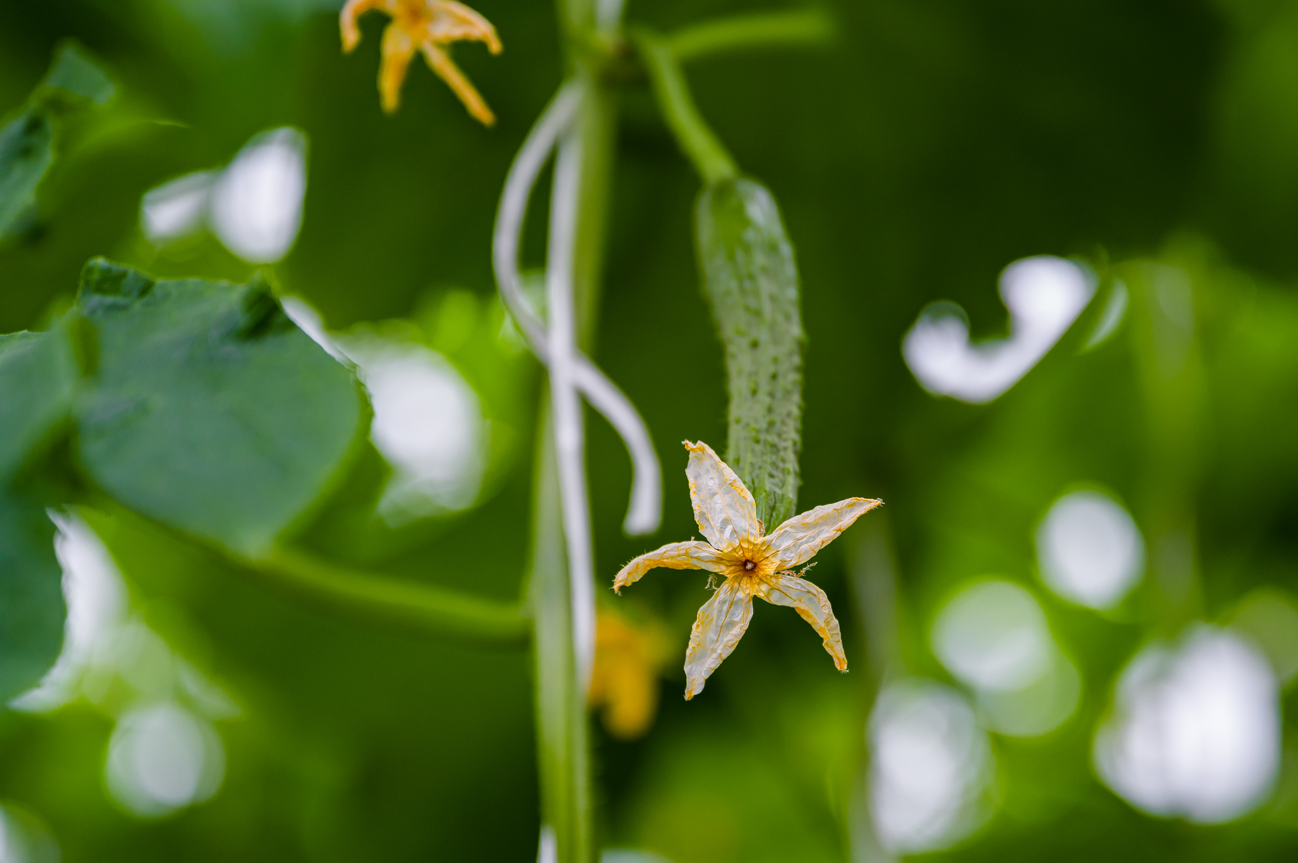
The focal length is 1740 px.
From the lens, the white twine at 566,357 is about eleven inches away.
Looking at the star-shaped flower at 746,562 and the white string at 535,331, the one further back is the white string.
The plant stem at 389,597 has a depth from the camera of eleven inches.
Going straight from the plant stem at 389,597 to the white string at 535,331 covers two inches.
